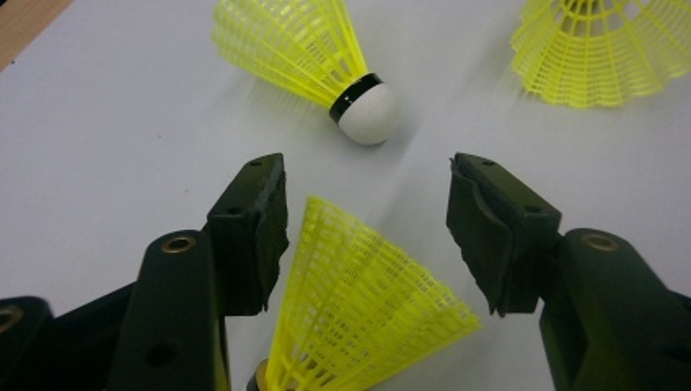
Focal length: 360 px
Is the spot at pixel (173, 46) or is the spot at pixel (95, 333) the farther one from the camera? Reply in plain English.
The spot at pixel (173, 46), by depth.
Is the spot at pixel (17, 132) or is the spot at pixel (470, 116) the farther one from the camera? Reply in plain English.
The spot at pixel (17, 132), by depth.
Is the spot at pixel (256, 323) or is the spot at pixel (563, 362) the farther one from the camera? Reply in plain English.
The spot at pixel (256, 323), by depth.
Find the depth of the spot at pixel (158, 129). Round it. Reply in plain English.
About 18 cm.
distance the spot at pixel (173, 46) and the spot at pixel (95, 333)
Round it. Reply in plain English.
Looks like 19 cm.
